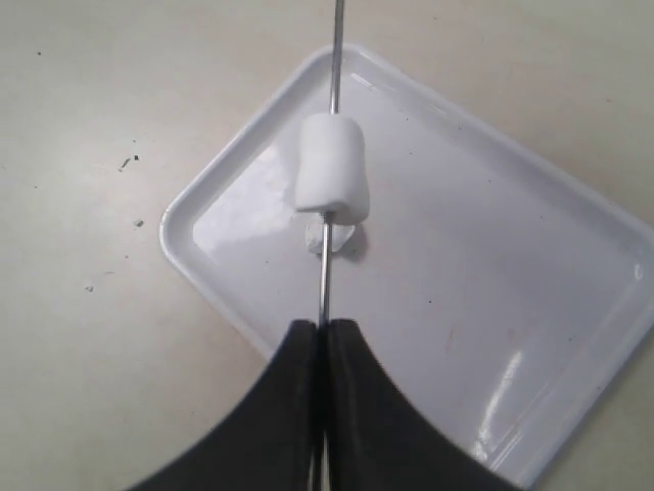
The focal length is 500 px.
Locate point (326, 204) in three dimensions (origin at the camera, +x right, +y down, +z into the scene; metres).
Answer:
(0.000, -0.004, 0.104)

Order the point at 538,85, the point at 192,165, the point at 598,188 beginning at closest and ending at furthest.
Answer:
the point at 598,188, the point at 538,85, the point at 192,165

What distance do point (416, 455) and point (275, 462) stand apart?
19 millimetres

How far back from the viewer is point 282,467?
0.063 m

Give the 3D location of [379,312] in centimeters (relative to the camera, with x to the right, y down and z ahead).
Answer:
(3.2, 5.2, 29.5)

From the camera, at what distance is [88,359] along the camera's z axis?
32.0 cm

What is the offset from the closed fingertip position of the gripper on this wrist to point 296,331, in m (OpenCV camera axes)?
(-0.006, -0.009, -0.012)

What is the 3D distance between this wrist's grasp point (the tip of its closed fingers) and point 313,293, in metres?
0.186

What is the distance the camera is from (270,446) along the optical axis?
2.69 inches

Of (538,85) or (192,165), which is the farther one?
(192,165)

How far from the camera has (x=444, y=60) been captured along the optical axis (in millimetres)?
342

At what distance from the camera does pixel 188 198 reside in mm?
334

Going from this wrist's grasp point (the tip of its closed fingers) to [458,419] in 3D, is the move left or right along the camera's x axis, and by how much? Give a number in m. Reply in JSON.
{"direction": "right", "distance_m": 0.071}

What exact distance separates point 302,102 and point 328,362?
0.271 meters

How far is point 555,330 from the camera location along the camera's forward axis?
0.275 m

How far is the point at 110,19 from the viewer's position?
40.8 cm

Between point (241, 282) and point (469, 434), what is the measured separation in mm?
156

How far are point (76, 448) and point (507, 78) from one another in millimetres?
353

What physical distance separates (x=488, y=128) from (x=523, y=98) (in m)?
0.036

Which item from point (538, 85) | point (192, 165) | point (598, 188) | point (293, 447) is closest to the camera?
point (293, 447)

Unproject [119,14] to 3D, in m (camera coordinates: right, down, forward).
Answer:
(-0.166, -0.168, 0.408)

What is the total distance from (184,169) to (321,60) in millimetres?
121

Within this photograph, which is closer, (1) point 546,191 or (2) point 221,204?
(1) point 546,191

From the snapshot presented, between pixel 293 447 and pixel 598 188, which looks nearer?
pixel 293 447

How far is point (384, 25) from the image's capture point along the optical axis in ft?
1.181

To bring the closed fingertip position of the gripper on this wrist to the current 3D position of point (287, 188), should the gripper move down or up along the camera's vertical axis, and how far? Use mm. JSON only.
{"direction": "up", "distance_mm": 55}

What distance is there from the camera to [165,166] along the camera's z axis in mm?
355
